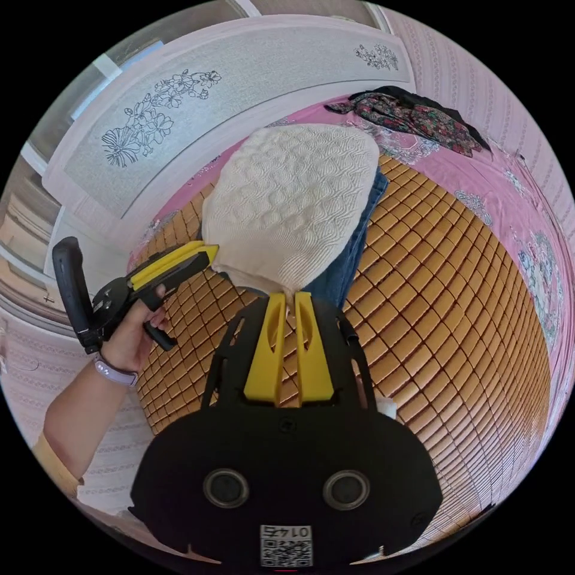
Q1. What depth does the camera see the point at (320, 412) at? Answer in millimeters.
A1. 48 mm

